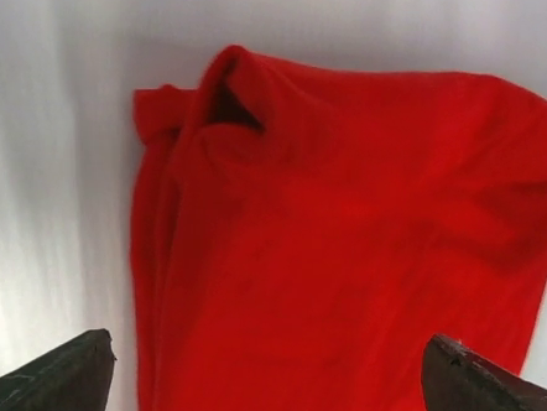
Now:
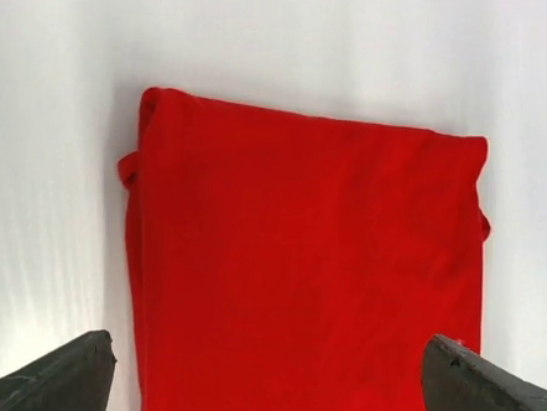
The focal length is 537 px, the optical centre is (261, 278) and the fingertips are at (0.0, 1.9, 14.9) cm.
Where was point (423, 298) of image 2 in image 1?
[484, 289]
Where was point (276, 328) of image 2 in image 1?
[308, 326]
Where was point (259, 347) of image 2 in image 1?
[286, 349]
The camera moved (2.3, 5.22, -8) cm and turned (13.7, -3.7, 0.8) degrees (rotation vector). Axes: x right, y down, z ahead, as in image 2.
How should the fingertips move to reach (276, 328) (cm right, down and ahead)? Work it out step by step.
In image 1: (308, 326)
Lens distortion: small
Corrected for the turn = (308, 326) rotated by (-13.7, 3.7, -0.8) degrees = (348, 461)
Disparity in y = 461 - 328 = 133 px
Pixels from centre = 461 - 278 = 183 px
Depth = (focal length * move down - pixels from centre * move ahead) / disparity = (537 * 5.22 - 183 * (-8)) / 133 = (2803.14 - (-1464)) / 133 = 4267.14 / 133 = 32.1 cm
Right of the camera = (x - centre x) * depth / focal length = (276 - 261) * 32.1 / 537 = 0.9 cm
Down from the camera = (y - centre y) * depth / focal length = (328 - 278) * 32.1 / 537 = 3.0 cm
From the fingertips = (right, down, depth) - fingertips = (0.9, 3.0, 32.1) - (0.0, 1.9, 14.9) = (0.9, 1.1, 17.2) cm
Would closing now pinch that exact spot? no
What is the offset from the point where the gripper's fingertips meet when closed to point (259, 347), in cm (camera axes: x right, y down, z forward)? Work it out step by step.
In image 1: (286, 349)
Lens distortion: small
Corrected for the turn = (286, 349) rotated by (-13.7, 3.7, -0.8) degrees = (326, 487)
Disparity in y = 487 - 347 = 140 px
Pixels from centre = 487 - 278 = 209 px
Depth = (focal length * move down - pixels from centre * move ahead) / disparity = (537 * 5.22 - 209 * (-8)) / 140 = (2803.14 - (-1672)) / 140 = 4475.14 / 140 = 32.0 cm
Right of the camera = (x - centre x) * depth / focal length = (259 - 261) * 32.0 / 537 = -0.1 cm
Down from the camera = (y - centre y) * depth / focal length = (347 - 278) * 32.0 / 537 = 4.1 cm
From the fingertips = (right, down, depth) - fingertips = (-0.1, 4.1, 32.0) - (0.0, 1.9, 14.9) = (-0.1, 2.2, 17.1) cm
Would closing now pinch that exact spot? no
